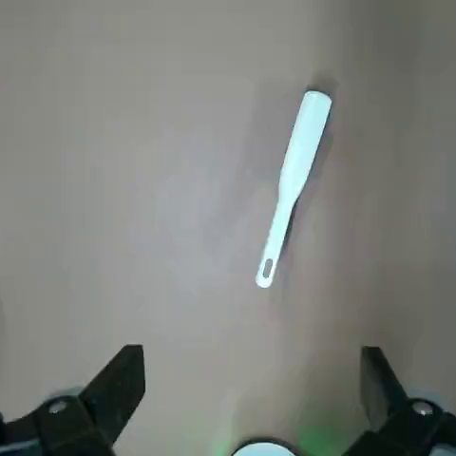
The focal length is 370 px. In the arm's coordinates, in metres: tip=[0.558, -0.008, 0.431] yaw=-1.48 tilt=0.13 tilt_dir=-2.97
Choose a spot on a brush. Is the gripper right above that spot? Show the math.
Brush: at (296, 161)
Going straight down, the gripper lands at: (270, 196)
Error right in the image ≈ 0.037 m
Error up in the image ≈ 0.057 m
Image right, in the arm's axes = (cos(yaw), sin(yaw)) = (cos(-1.48), sin(-1.48)) = (0.091, -0.996)
Image up, in the arm's axes = (-sin(yaw), cos(yaw)) = (0.996, 0.091)
Move = error right × image right + error up × image up = 0.037 × (0.091, -0.996) + 0.057 × (0.996, 0.091) = (0.060, -0.032) m
Target = tip + move = (0.558, -0.008) + (0.060, -0.032) = (0.618, -0.040) m
Distance to move = √(0.060² + (-0.032)²) = 0.068 m
Lined up (within 0.02 m)? 0.068 ≥ 0.02, so no
